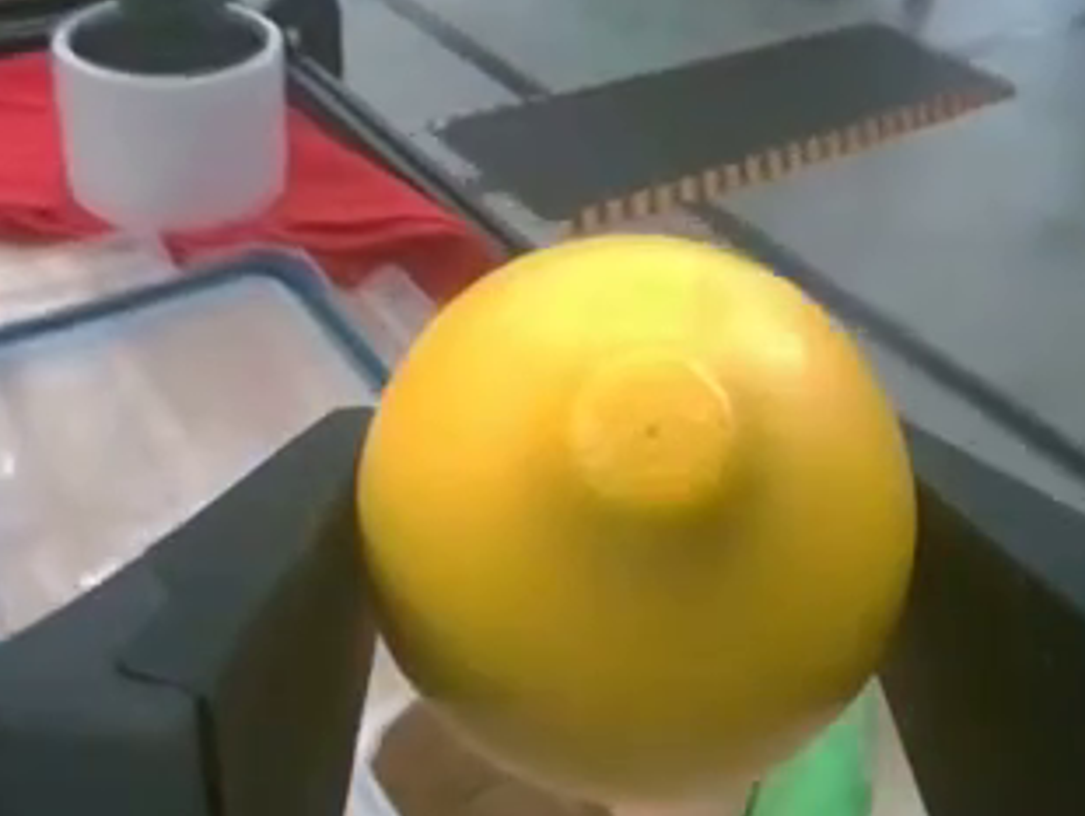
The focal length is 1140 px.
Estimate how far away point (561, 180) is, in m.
2.22
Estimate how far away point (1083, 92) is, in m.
2.85
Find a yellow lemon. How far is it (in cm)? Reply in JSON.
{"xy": [635, 520], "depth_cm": 7.6}
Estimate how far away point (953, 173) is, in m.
2.44
